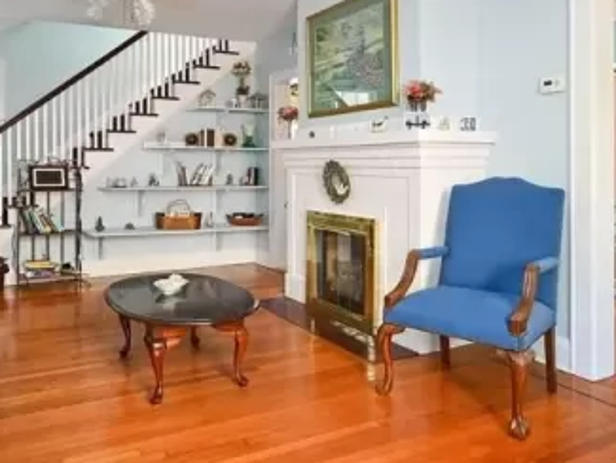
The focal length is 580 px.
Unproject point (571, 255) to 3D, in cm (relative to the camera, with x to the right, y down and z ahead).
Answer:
(129, 10, 300)

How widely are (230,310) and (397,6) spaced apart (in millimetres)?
1998

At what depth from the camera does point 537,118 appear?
309cm

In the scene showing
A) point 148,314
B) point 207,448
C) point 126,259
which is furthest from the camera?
point 126,259

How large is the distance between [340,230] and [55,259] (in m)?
3.20

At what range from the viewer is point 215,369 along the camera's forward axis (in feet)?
10.1

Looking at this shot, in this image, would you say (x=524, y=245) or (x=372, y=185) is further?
(x=372, y=185)

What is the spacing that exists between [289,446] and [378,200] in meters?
1.61

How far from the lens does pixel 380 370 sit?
10.1 ft

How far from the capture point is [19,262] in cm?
511

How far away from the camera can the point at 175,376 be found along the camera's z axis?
9.71 ft

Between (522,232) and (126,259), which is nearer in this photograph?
(522,232)

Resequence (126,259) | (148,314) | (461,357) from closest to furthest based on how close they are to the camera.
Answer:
(148,314), (461,357), (126,259)

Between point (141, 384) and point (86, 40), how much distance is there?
16.5ft

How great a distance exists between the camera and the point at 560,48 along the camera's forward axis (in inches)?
115

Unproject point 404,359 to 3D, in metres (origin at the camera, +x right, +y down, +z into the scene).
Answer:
(0.50, 0.66, 3.25)

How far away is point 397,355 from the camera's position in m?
3.31

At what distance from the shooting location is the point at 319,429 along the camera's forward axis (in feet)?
7.90

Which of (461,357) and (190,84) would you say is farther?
(190,84)

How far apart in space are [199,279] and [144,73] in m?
3.27

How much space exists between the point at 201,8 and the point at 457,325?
3347 mm

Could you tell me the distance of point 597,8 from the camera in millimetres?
2778

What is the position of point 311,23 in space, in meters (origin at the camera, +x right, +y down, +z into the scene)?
(0.02, -1.55, 4.16)
